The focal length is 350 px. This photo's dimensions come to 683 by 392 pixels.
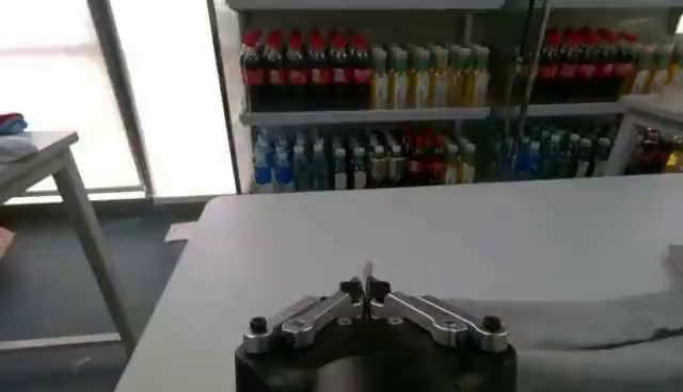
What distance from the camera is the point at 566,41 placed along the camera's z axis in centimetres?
124.9

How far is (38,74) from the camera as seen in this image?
1.66m

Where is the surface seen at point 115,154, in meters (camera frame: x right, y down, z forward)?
(-1.212, -0.245, 1.870)

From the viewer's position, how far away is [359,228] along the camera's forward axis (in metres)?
0.45

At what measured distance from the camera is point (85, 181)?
1.93 m

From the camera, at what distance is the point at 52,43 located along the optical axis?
160.7 centimetres

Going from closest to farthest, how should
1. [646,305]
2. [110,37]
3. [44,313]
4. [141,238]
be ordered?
1. [646,305]
2. [44,313]
3. [110,37]
4. [141,238]

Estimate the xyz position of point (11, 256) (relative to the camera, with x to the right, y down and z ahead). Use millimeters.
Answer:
(-1585, 266, 1676)

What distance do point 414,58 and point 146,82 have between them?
129.9cm

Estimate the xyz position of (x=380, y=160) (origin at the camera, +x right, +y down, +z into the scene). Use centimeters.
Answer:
(14.1, -15.0, 131.1)

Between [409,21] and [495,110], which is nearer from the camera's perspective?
[495,110]

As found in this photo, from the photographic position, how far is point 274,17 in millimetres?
1374

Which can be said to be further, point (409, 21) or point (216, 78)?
point (216, 78)

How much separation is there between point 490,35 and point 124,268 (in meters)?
1.92

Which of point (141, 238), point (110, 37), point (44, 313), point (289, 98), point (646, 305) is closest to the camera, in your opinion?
point (646, 305)

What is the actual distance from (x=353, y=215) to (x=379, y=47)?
964 millimetres

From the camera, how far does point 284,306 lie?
33.1 centimetres

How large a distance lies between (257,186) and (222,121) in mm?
685

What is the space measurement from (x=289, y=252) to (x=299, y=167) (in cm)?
91.3

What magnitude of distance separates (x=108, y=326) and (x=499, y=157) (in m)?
1.58

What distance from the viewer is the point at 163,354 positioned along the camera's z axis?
28.4cm

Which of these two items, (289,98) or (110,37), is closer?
(289,98)

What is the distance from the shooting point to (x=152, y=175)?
1906 millimetres
